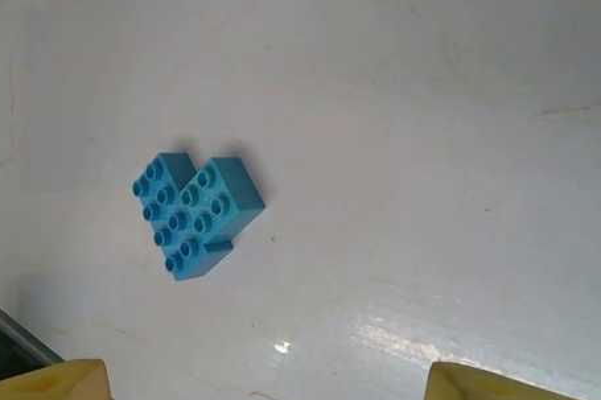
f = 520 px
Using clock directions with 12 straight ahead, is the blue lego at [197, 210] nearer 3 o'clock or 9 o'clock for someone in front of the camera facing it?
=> 3 o'clock.
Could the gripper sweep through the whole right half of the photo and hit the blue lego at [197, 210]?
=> No.
